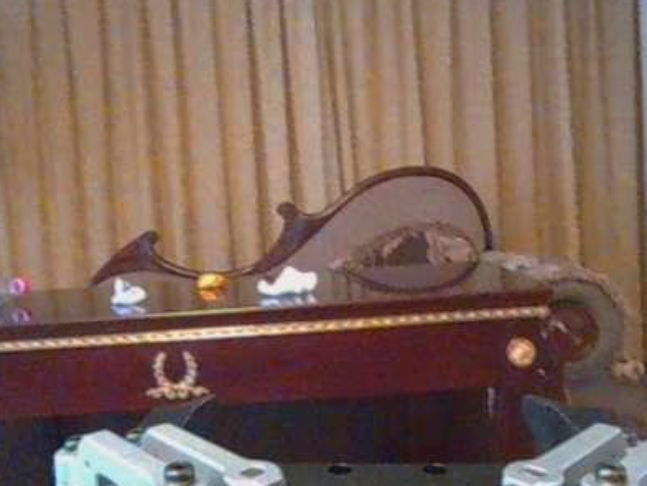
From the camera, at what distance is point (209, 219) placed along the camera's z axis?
10.311 ft

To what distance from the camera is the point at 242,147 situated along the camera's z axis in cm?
311.7

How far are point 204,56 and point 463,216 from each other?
1468mm

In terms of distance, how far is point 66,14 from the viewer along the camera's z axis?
310.6 centimetres

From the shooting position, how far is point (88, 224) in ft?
10.383

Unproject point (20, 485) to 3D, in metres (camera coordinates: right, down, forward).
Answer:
(-0.665, 0.533, 1.410)

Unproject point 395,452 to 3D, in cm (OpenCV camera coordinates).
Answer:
(16.2, 46.6, 141.6)

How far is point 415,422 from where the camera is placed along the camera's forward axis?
142.2 cm

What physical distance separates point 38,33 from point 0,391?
2.566 metres

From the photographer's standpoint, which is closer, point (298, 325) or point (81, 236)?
point (298, 325)

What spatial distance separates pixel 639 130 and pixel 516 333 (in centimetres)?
255.7

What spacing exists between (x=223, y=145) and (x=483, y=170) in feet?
4.142

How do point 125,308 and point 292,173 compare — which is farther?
point 292,173

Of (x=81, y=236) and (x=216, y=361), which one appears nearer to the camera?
(x=216, y=361)

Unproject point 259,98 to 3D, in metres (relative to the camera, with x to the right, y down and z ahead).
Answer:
(-0.303, -0.689, 3.102)

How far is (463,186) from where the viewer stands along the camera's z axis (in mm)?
2594

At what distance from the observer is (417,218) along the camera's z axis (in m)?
2.528

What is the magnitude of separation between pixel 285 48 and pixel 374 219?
3.452ft

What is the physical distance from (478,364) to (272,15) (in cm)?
247.3

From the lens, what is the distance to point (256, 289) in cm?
115.4

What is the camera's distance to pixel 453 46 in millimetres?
3112
